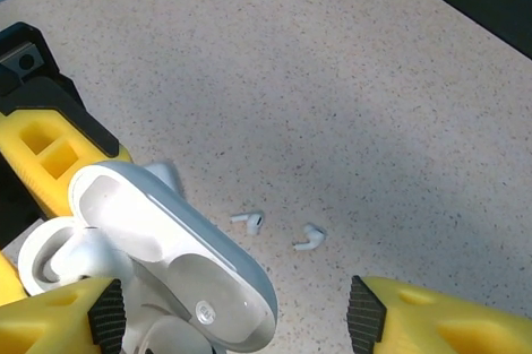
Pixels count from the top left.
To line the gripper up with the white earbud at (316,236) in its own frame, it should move 84 mm to the right and 214 mm down.
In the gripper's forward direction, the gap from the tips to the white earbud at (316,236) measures 283 mm.
